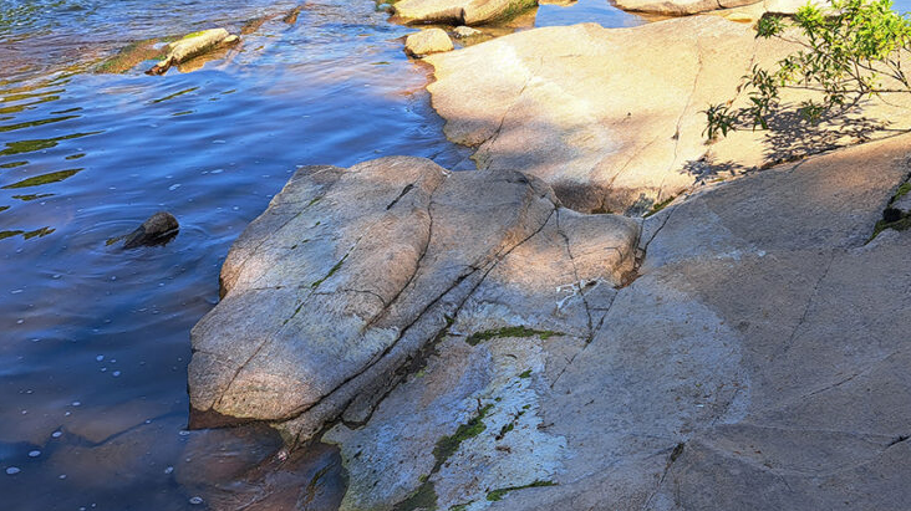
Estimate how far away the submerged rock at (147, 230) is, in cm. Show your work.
Endpoints: (125, 249), (172, 214)
True size: about 40.0 cm
Size in pixels = sqrt((172 - 125)^2 + (249 - 214)^2) = 59 px
Focal length: about 840 px
Distance from the camera = focal length * true size / size in pixels = 840 * 40.0 / 59 = 569.5 cm
